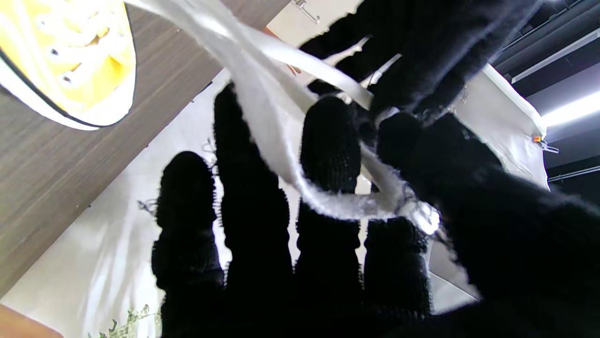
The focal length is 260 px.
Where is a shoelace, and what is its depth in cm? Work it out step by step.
Pixel: (94, 41)
Edges: (49, 48), (117, 23)
Apparent span = sqrt((117 - 49)^2 + (48 - 23)^2) = 72 px
True span ≈ 4.1 cm
Depth = focal length * true span / apparent span = 260 * 4.1 / 72 = 14.8 cm
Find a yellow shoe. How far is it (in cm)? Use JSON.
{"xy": [67, 52], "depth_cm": 13.4}
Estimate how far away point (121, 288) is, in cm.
35.1
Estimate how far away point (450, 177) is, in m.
0.065
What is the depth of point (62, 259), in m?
0.330
